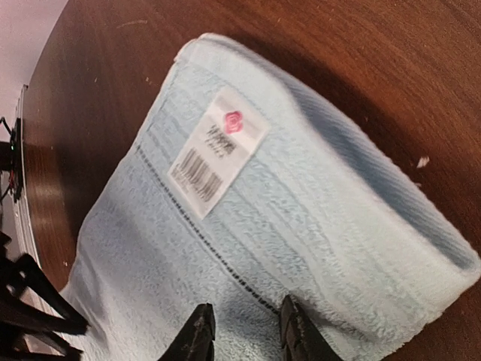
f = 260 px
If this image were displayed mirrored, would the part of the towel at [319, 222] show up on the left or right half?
left
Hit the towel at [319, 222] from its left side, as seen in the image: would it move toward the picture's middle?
no
